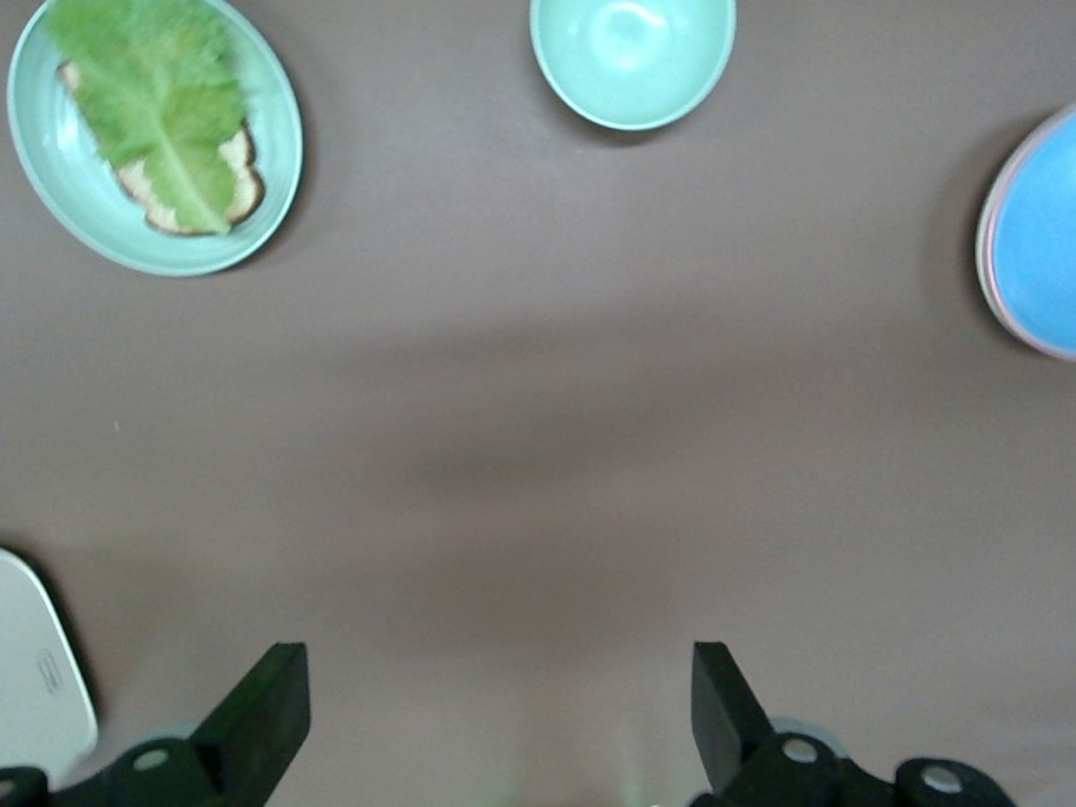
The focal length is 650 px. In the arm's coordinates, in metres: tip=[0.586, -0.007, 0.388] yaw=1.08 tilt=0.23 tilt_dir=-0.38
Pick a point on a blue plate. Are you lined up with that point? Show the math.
Blue plate: at (632, 63)
Going straight down, the gripper lands at: (516, 338)
Offset right in the image ≈ 0.092 m
Offset up in the image ≈ 0.202 m
Image right, in the arm's axes = (cos(yaw), sin(yaw)) = (cos(1.08), sin(1.08)) = (0.471, 0.882)
Image up, in the arm's axes = (-sin(yaw), cos(yaw)) = (-0.882, 0.471)
Move = offset right · image right + offset up · image up = 0.092 · (0.471, 0.882) + 0.202 · (-0.882, 0.471) = (-0.135, 0.176) m
New position = tip + move = (0.586, -0.007) + (-0.135, 0.176) = (0.451, 0.169) m
Distance to move = √((-0.135)² + 0.176²) = 0.222 m
Lined up (within 0.02 m)? 0.222 ≥ 0.02, so no
